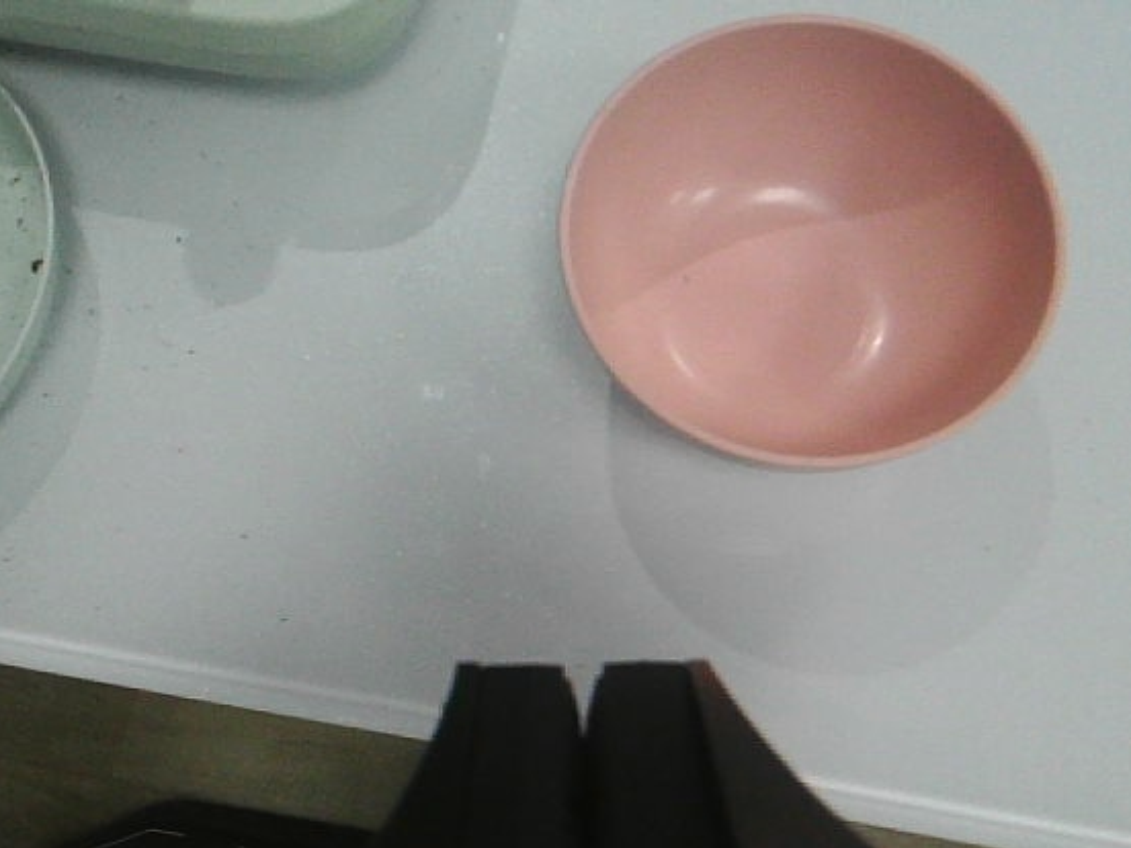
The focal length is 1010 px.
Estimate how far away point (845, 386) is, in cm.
31.5
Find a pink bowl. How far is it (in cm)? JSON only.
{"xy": [810, 216], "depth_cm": 33.3}
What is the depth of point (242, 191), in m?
0.351
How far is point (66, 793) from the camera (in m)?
0.966
